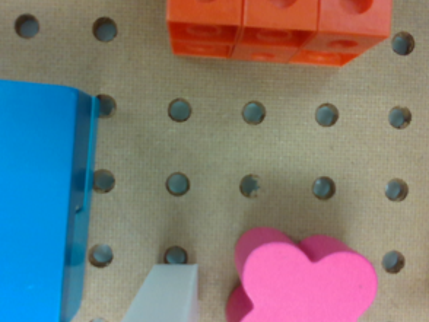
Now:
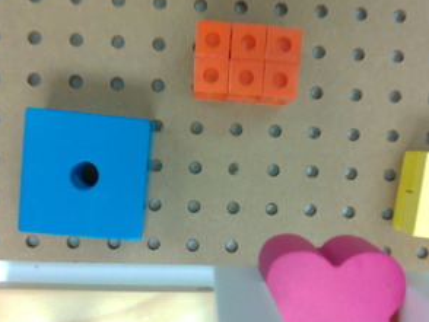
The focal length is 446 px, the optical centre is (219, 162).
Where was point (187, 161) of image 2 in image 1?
[162, 171]
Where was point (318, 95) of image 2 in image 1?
[406, 48]
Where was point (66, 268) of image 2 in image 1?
out of view
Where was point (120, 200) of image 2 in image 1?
[13, 257]
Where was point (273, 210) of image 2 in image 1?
hidden
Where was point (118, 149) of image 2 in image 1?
[9, 148]
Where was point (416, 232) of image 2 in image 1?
out of view
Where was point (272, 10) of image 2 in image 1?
out of view
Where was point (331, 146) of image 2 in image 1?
out of view
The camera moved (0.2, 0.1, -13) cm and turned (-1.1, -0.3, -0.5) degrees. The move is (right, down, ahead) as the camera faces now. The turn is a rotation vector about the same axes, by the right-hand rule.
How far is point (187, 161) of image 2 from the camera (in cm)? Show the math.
Same point in image 1: (162, 171)
Lens distortion: small
With the camera's turn undone = (162, 171) rotated by (1.1, 0.3, 0.5) degrees = (164, 162)
Parallax in x = 164 - 187 = -23 px
Pixels from centre = 164 - 219 = -55 px
Depth = (focal length * move right - pixels from centre * move ahead) / parallax = (446 * 0.2 - (-55) * (-13)) / (-23) = (89.2 - 715) / (-23) = -625.8 / (-23) = 27.2 cm
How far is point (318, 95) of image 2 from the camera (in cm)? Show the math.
Same point in image 1: (406, 48)
Lens distortion: small
With the camera's turn undone = (406, 48) rotated by (1.1, 0.3, 0.5) degrees = (411, 40)
Parallax in x = 411 - 318 = 93 px
Pixels from centre = 411 - 219 = 192 px
Depth = (focal length * move right - pixels from centre * move ahead) / parallax = (446 * 0.2 - 192 * (-13)) / 93 = (89.2 - (-2496)) / 93 = 2585.2 / 93 = 27.8 cm
